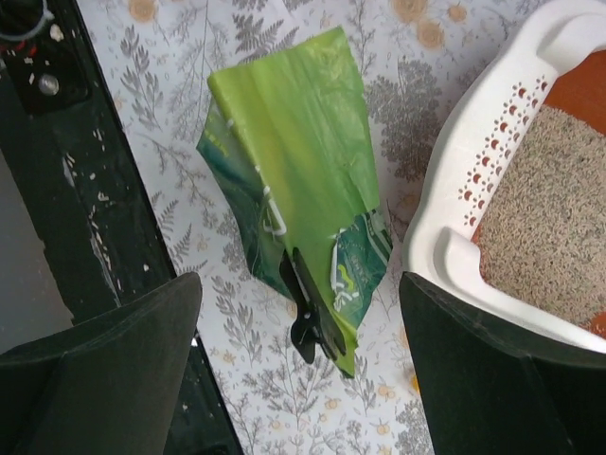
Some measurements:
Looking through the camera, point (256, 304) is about 41.4 cm away.
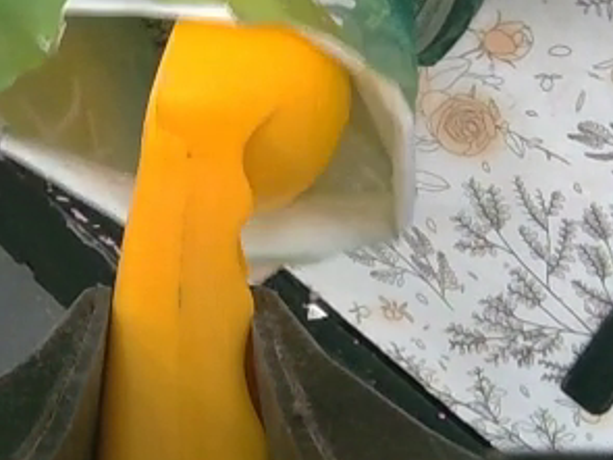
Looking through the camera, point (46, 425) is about 8.3 cm away.
